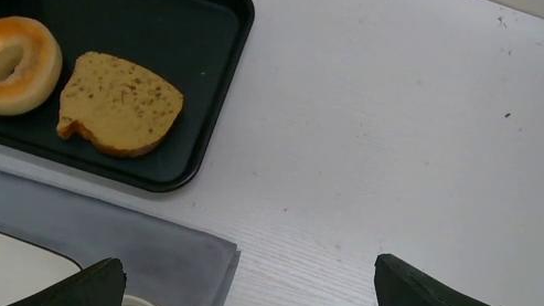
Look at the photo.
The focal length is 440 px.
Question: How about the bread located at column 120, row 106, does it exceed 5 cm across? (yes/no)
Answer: Yes

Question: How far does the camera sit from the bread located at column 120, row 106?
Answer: Approx. 40.4 cm

